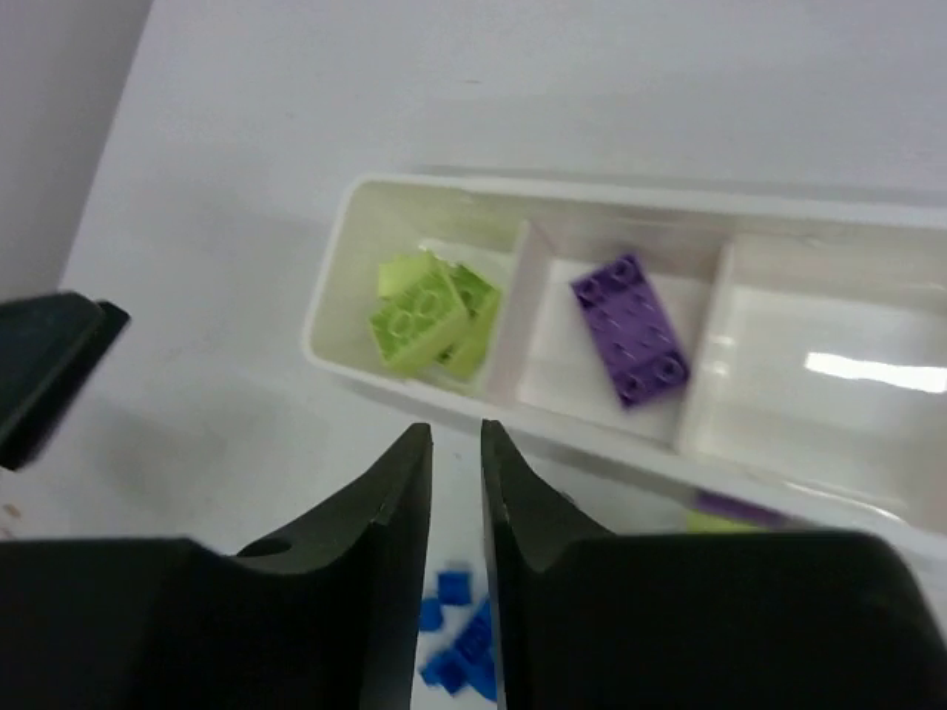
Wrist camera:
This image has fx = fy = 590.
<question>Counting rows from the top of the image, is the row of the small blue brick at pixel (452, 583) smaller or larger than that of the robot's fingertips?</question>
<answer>The row number is larger for the small blue brick at pixel (452, 583).</answer>
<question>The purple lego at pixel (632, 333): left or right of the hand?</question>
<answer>Confirmed: right.</answer>
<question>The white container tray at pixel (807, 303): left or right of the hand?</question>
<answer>Confirmed: right.</answer>
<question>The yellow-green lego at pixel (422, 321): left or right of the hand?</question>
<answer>Confirmed: left.</answer>
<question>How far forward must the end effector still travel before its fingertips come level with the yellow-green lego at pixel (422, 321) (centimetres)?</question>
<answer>Around 10.8 cm forward.</answer>
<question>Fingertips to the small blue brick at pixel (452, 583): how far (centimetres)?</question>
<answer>It measures 16.3 cm.</answer>
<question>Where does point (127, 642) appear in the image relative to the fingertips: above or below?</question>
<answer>In the image, point (127, 642) is below the fingertips.</answer>
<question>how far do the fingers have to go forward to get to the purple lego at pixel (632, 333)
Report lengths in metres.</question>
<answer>0.083 m in the pointing direction.</answer>
